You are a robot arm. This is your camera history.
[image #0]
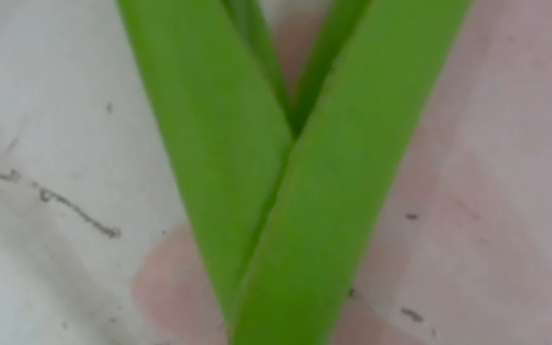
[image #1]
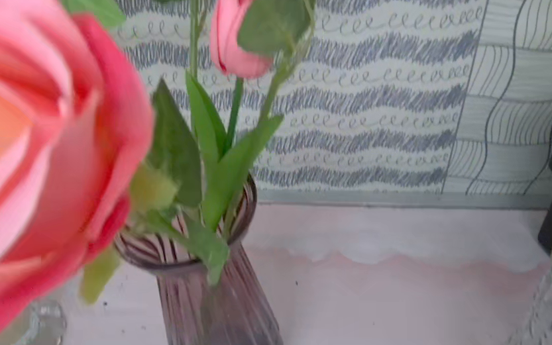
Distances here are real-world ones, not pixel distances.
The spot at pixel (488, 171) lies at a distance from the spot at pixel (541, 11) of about 18.7 centimetres.
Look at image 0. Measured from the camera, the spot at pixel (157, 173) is 8.3 centimetres away.
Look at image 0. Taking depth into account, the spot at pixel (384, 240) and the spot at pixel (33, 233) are 7.0 centimetres apart.
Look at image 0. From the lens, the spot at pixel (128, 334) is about 9.2 centimetres away.
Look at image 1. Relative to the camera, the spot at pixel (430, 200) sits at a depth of 57.5 centimetres.
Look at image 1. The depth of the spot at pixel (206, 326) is 32.0 centimetres.
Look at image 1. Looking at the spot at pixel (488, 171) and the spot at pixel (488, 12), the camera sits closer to the spot at pixel (488, 12).
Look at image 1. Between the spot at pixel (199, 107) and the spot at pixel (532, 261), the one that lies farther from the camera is the spot at pixel (532, 261).
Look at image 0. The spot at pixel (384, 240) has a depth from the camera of 8.1 centimetres.
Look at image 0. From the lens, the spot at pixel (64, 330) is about 9.4 centimetres away.
